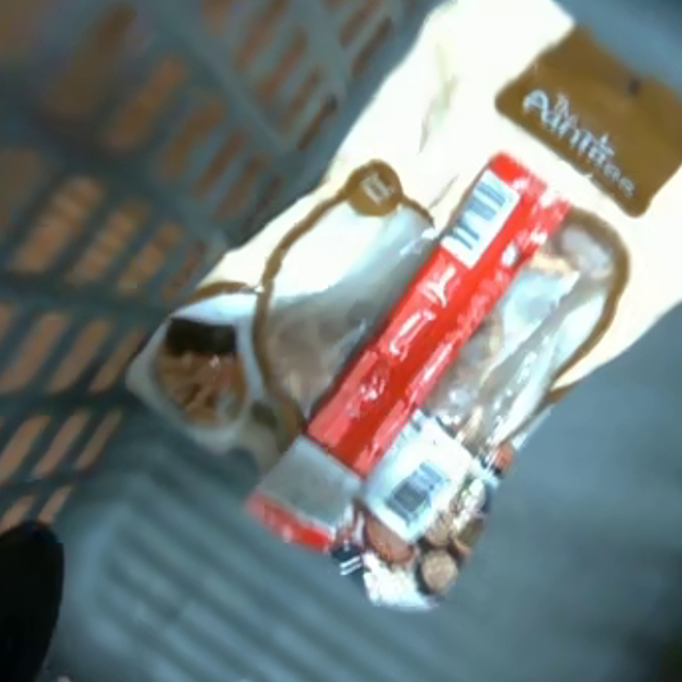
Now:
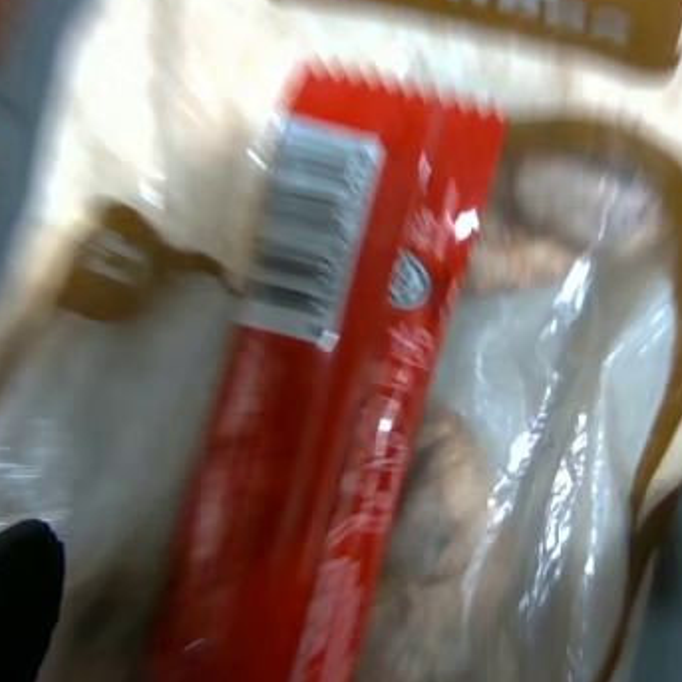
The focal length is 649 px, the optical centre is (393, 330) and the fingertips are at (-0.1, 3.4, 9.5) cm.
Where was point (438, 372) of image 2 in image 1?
[505, 293]
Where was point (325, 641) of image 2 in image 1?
[430, 371]
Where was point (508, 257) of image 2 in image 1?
[547, 260]
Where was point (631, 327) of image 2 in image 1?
[582, 307]
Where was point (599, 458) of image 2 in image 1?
[548, 353]
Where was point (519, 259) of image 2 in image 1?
[552, 263]
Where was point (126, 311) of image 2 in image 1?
[372, 213]
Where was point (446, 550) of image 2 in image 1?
[481, 362]
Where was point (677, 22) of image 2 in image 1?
[650, 196]
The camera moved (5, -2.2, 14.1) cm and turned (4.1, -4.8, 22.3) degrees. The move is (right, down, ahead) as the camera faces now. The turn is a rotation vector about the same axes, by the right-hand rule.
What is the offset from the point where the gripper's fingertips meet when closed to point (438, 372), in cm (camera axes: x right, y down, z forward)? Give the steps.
In image 1: (505, 293)
Lens distortion: small
With the camera's turn undone = (505, 293) rotated by (-4.1, 4.8, -22.3) degrees = (546, 287)
Disparity in x = 546 - 438 = 108 px
Pixels from centre = 546 - 393 = 153 px
Depth = (focal length * move right - pixels from centre * move ahead) / disparity = (649 * 5 - 153 * 14.1) / 108 = (3245 - 2157.3) / 108 = 1087.7 / 108 = 10.1 cm
Right of the camera = (x - centre x) * depth / focal length = (438 - 393) * 10.1 / 649 = 0.7 cm
Down from the camera = (y - centre y) * depth / focal length = (372 - 330) * 10.1 / 649 = 0.7 cm
Offset = (right, down, depth) - fingertips = (0.7, 0.7, 10.1) - (-0.1, 3.4, 9.5) = (0.8, -2.7, 0.6) cm
Between the fingers? no
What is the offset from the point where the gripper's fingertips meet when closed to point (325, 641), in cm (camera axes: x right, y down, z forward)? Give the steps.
In image 1: (430, 371)
Lens distortion: small
With the camera's turn undone = (430, 371) rotated by (-4.1, 4.8, -22.3) degrees = (506, 389)
Disparity in y = 389 - 641 = -252 px
Pixels from centre = 389 - 330 = 59 px
Depth = (focal length * move down - pixels from centre * move ahead) / disparity = (649 * (-2.2) - 59 * 14.1) / (-252) = (-1427.8 - 831.9) / (-252) = -2259.7 / (-252) = 9.0 cm
Right of the camera = (x - centre x) * depth / focal length = (325 - 393) * 9.0 / 649 = -0.9 cm
Down from the camera = (y - centre y) * depth / focal length = (641 - 330) * 9.0 / 649 = 4.3 cm
Offset = (right, down, depth) - fingertips = (-0.9, 4.3, 9.0) - (-0.1, 3.4, 9.5) = (-0.8, 0.9, -0.5) cm
Between the fingers? yes
